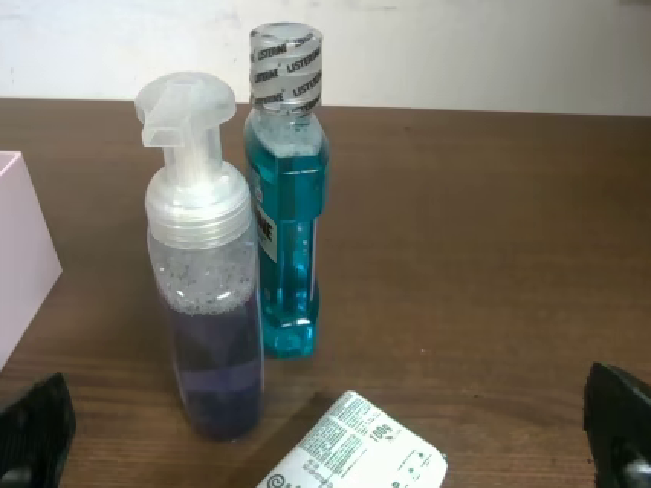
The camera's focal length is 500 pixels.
If the white packet at pixel x=359, y=456 tows the foam pump bottle at pixel x=199, y=211 behind it, which way is the pair heading in the image, left or right?
Answer:
right
Scanning this photo from bottom to top, which do you reach first, the foam pump bottle at pixel x=199, y=211 or the teal mouthwash bottle at pixel x=285, y=130?
Answer:
the foam pump bottle
Would sliding the white packet at pixel x=359, y=456 a little leftward in the image bring it nearer to the foam pump bottle at pixel x=199, y=211?
Answer:
yes
